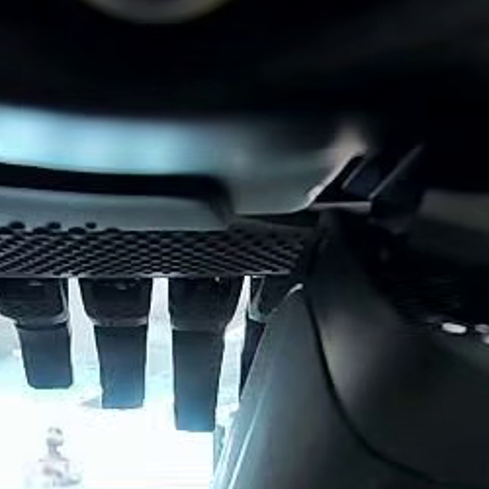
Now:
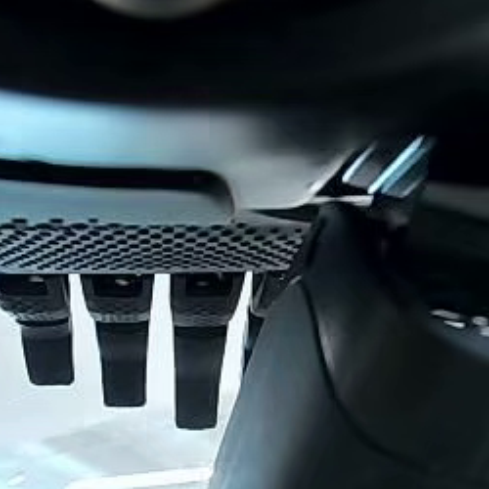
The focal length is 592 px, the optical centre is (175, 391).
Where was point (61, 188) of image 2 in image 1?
on the gripper
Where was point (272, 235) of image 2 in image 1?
on the gripper
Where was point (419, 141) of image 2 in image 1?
on the gripper
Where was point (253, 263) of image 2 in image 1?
on the gripper
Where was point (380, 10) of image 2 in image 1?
on the gripper
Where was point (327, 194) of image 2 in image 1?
on the gripper
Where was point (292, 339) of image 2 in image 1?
on the gripper
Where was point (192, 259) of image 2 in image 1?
on the gripper
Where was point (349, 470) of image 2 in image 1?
on the gripper
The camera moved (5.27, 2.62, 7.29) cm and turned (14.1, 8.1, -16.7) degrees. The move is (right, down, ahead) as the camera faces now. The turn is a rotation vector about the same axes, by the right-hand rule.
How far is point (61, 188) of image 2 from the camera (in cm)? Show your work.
In image 1: it moves with the camera, so can't triangulate
Depth ≈ 6.0 cm
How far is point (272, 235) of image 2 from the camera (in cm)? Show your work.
In image 1: it moves with the camera, so can't triangulate
Depth ≈ 7.7 cm
